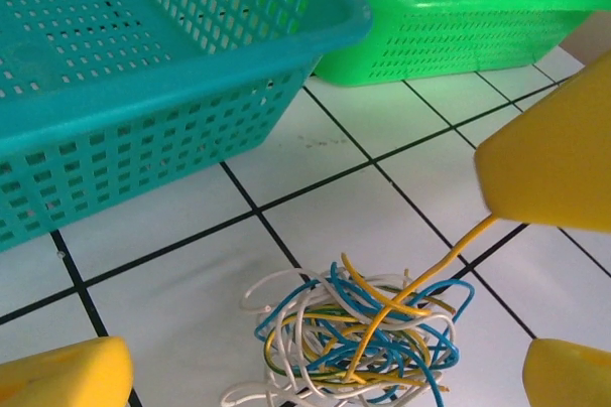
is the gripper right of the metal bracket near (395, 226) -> No metal bracket in this image.
